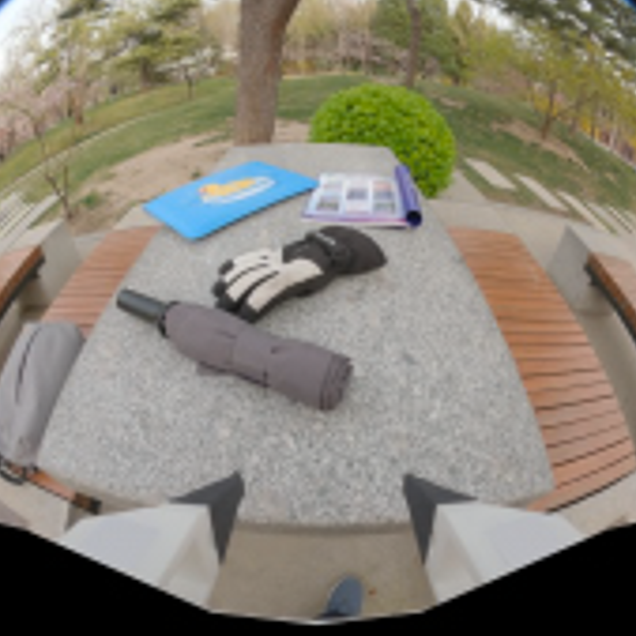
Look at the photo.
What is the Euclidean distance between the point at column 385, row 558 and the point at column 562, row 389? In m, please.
Roughly 0.709 m.
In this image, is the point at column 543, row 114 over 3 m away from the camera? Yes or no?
Yes.
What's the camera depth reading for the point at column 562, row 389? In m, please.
Roughly 0.716 m.
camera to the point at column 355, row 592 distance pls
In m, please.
Roughly 0.653 m.
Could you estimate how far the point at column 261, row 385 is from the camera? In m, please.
Roughly 0.324 m.
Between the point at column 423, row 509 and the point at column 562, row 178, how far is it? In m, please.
Roughly 5.312 m.
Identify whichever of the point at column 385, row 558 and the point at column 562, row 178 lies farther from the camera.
The point at column 562, row 178.
